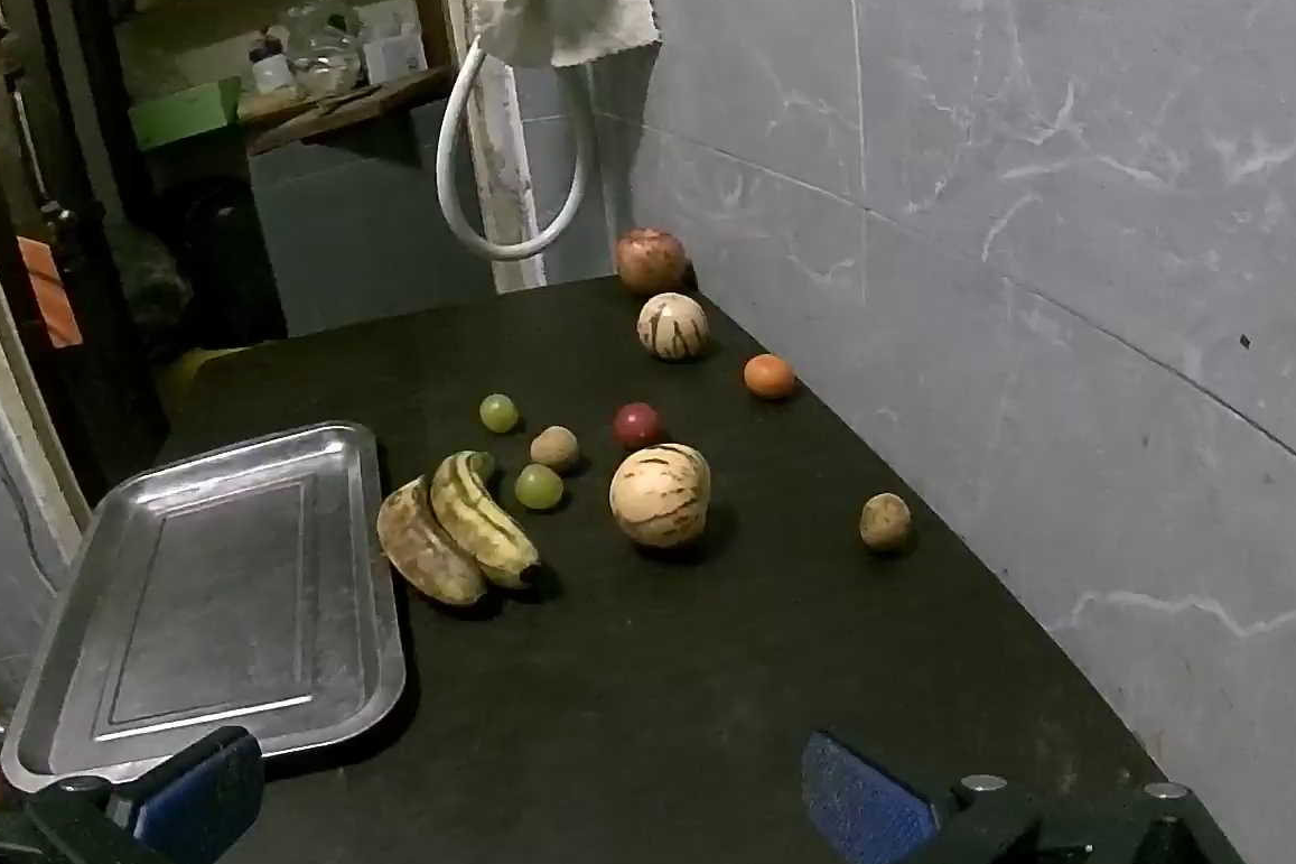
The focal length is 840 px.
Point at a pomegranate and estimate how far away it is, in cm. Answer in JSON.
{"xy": [650, 260], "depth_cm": 71.7}
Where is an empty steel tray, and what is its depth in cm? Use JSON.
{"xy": [76, 647], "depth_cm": 42.7}
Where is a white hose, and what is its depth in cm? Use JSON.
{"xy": [446, 160], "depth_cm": 83.4}
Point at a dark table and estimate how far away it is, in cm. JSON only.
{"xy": [636, 691], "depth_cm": 35.4}
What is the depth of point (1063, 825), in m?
0.076
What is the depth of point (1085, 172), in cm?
25.0
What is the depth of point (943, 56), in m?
0.312
